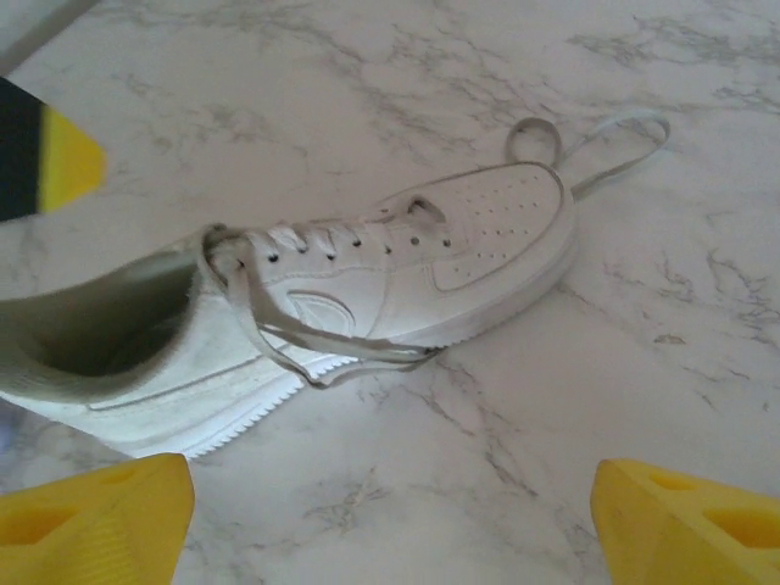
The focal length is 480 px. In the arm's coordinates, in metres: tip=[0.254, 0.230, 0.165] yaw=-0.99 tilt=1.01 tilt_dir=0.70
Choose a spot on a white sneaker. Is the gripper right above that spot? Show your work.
White sneaker: pixel (166, 354)
Where the gripper would land: (456, 549)
Gap right in the image ≈ -0.104 m
Gap up in the image ≈ 0.064 m
Image right, in the arm's axes = (cos(yaw), sin(yaw)) = (cos(-0.99), sin(-0.99)) = (0.549, -0.836)
Image up, in the arm's axes = (-sin(yaw), cos(yaw)) = (0.836, 0.549)
Move = gap right · image right + gap up · image up = -0.104 · (0.549, -0.836) + 0.064 · (0.836, 0.549) = (-0.004, 0.122) m
New position = tip + move = (0.254, 0.230) + (-0.004, 0.122) = (0.250, 0.352) m
Length of the move = √((-0.004)² + 0.122²) = 0.122 m
Lined up (within 0.02 m)? 0.122 ≥ 0.02, so no
